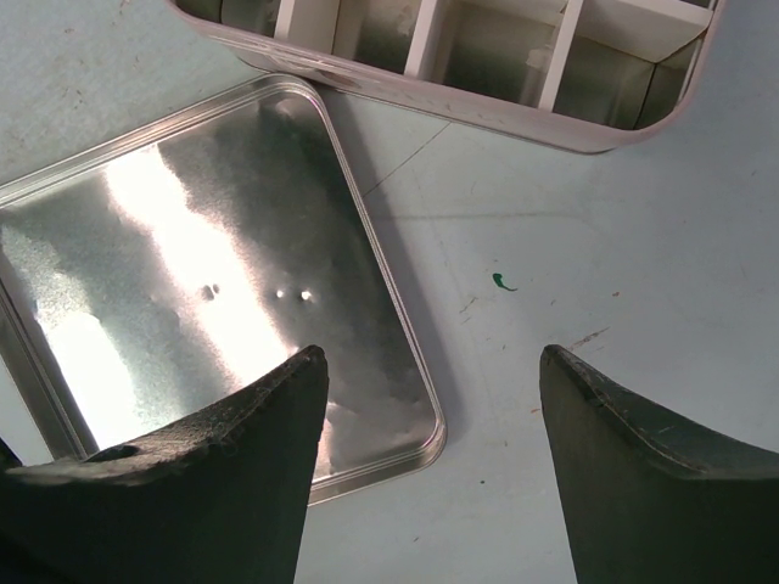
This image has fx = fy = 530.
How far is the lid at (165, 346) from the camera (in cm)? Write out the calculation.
Real size ≈ 18.8 cm
Edge pixels: (28, 404), (383, 255)
Apparent size = √((383 − 28)² + (404 − 255)²) = 385 px
Distance = focal length × real size / apparent size = 530 × 18.8 / 385 = 25.9 cm
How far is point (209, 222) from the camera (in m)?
0.238
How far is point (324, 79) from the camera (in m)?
0.209
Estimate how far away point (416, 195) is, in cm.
23.3
